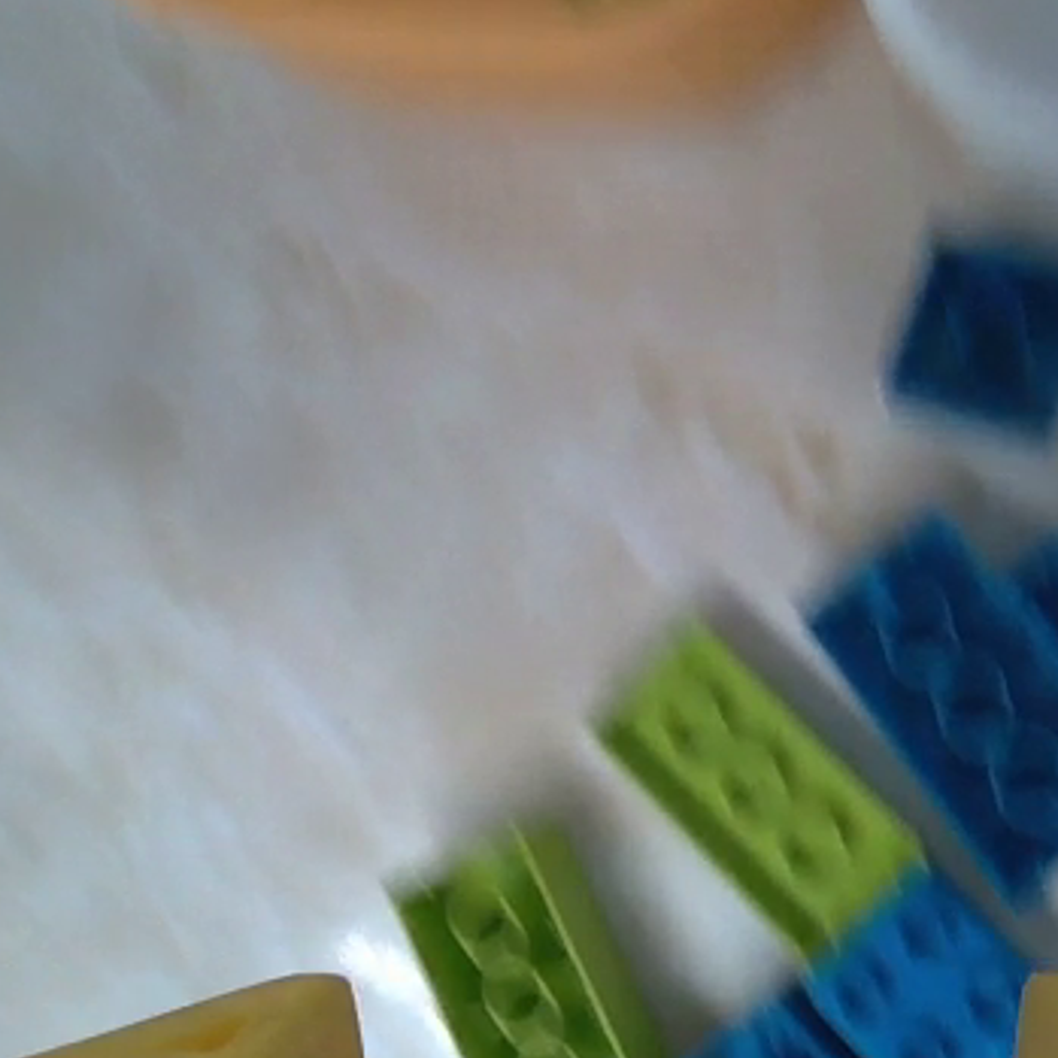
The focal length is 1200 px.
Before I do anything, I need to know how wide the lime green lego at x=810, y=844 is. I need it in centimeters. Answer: approx. 3.1cm
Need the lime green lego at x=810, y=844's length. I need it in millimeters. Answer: approx. 61mm
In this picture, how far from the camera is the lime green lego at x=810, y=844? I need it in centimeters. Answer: approx. 22.6cm
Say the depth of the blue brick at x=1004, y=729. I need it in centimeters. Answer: approx. 20.7cm
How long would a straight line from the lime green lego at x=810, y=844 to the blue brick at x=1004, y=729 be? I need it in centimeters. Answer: approx. 4.4cm
